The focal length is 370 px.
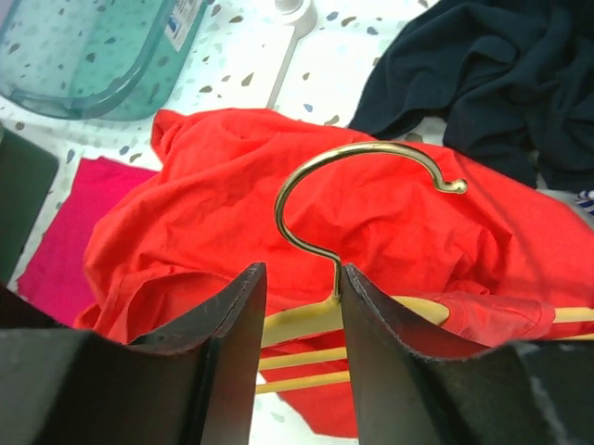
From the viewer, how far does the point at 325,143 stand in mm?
348

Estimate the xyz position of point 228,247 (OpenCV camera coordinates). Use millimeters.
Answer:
(-77, 20, 370)

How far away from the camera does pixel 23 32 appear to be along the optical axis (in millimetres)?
595

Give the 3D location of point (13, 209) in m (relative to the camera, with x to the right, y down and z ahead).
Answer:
(-0.362, -0.023, 0.448)

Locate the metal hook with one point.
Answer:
(371, 147)

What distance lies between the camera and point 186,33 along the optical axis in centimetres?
45.9

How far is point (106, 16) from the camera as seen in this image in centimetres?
55.1

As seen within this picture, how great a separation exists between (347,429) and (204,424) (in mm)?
265

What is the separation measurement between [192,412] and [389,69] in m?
0.361

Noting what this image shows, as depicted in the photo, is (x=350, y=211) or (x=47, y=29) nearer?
(x=350, y=211)

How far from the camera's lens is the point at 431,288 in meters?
0.295

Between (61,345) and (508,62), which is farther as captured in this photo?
(508,62)

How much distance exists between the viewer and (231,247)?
0.370m

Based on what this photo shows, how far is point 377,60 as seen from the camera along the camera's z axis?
41.2 centimetres

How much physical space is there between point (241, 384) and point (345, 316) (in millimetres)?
46

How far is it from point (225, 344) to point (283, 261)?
286mm

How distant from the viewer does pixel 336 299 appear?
6.10 inches

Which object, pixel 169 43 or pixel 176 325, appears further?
pixel 169 43
